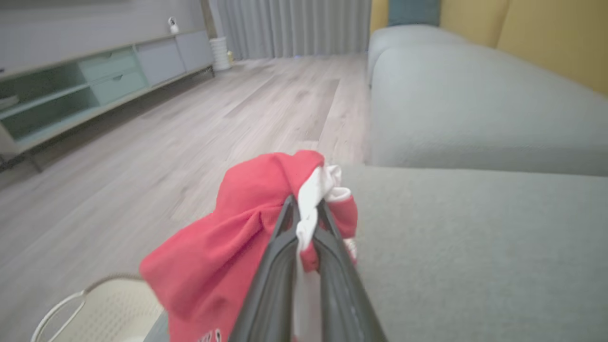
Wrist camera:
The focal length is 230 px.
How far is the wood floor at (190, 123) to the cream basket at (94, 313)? 1.32 meters
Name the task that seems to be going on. Moving clothing between sofa and basket
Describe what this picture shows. A gripper holds a red and white piece of fabric over a grey sofa in a living room with a wood floor, a low cabinet and a light-coloured basket.
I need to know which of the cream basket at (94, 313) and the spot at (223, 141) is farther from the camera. the spot at (223, 141)
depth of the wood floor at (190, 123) 1.56 meters
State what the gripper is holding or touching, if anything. It is holding a red and white piece of fabric that looks like clothing.
